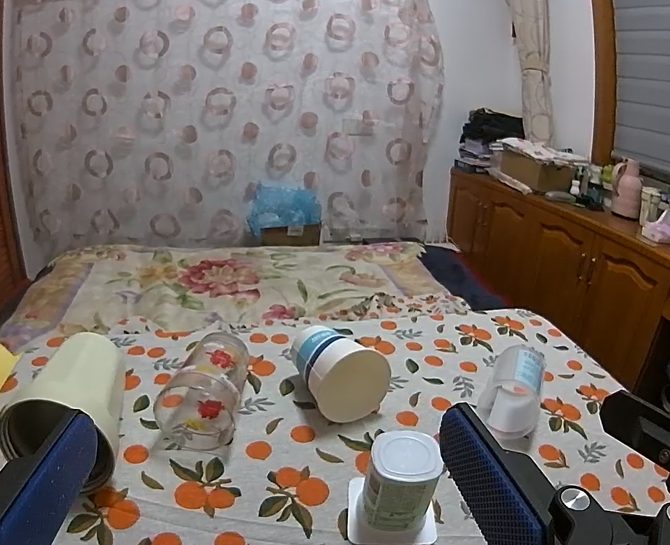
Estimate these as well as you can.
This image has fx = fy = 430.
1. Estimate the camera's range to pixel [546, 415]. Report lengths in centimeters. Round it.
Approximately 37 centimeters.
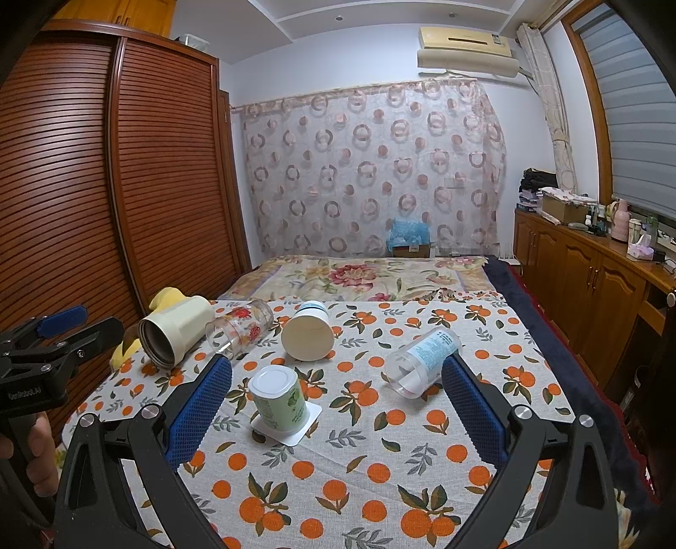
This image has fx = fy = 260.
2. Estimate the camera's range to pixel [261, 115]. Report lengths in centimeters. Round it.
Approximately 196 centimeters.
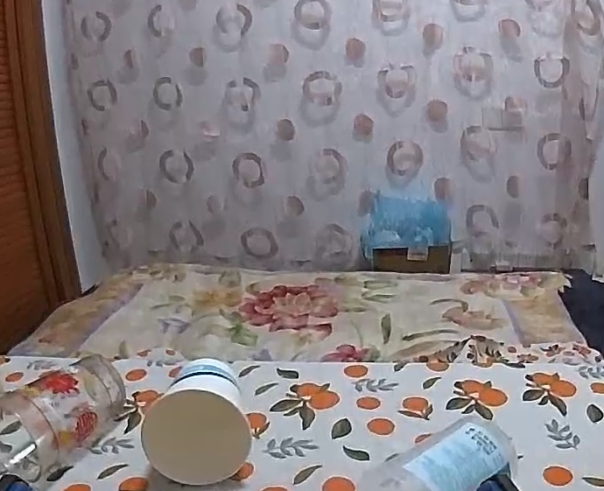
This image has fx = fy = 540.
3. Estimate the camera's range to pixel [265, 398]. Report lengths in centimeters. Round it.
Approximately 42 centimeters.
